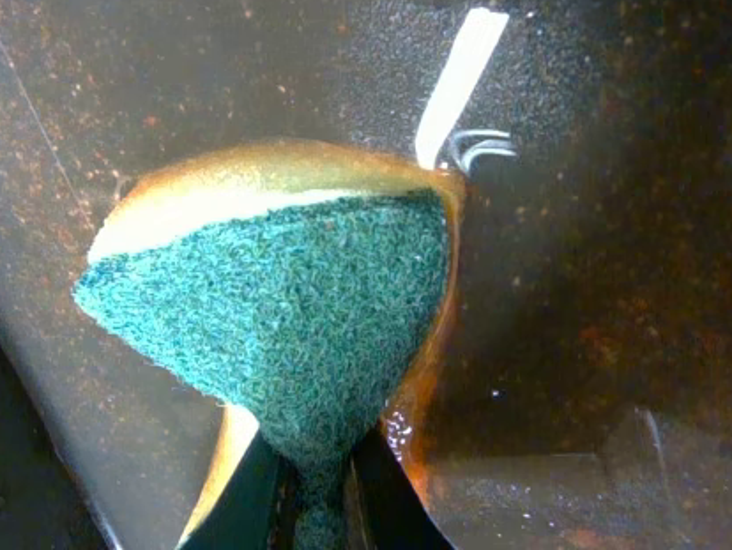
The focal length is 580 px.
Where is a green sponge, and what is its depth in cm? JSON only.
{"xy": [282, 305], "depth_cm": 7.3}
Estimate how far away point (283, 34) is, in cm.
7.6
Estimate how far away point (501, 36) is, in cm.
6.8
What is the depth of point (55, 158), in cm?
10.0
